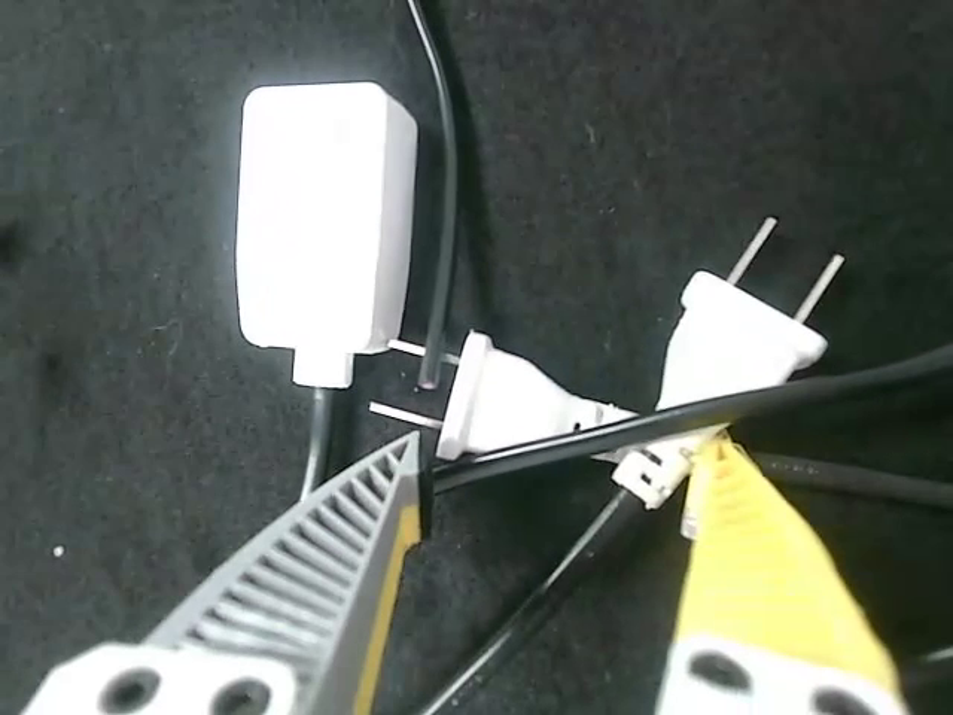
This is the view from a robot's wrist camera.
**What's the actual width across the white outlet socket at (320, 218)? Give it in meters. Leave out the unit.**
0.033

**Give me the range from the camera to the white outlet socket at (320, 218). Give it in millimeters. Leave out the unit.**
126

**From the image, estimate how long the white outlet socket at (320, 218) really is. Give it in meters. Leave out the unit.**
0.057

